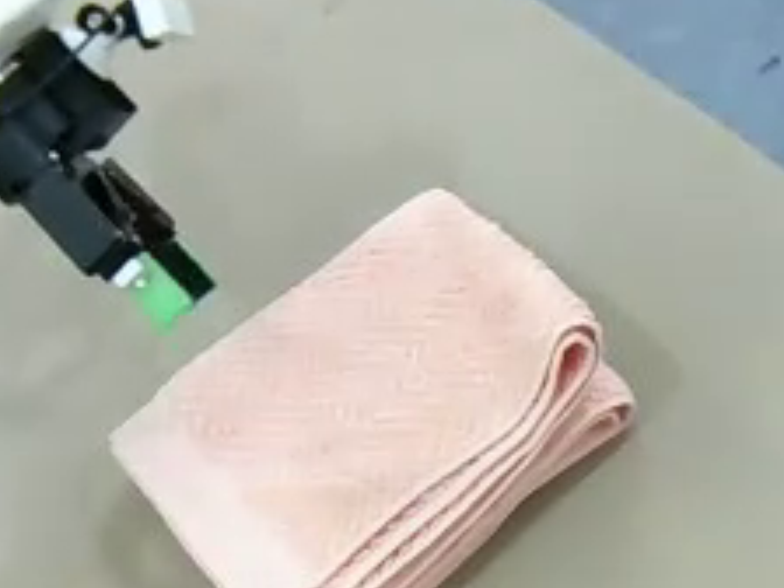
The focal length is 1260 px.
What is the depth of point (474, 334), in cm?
67.7
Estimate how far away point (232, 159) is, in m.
0.853
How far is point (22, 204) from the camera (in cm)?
62.8
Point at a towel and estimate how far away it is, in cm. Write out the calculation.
Pixel: (372, 428)
Edges: (203, 568), (561, 282)
Size in the image = sqrt((561 - 203)**2 + (568 - 282)**2) = 458 px
Real size ~ 24.1 cm
Depth = focal length * real size / size in the image = 1260 * 24.1 / 458 = 66.3 cm
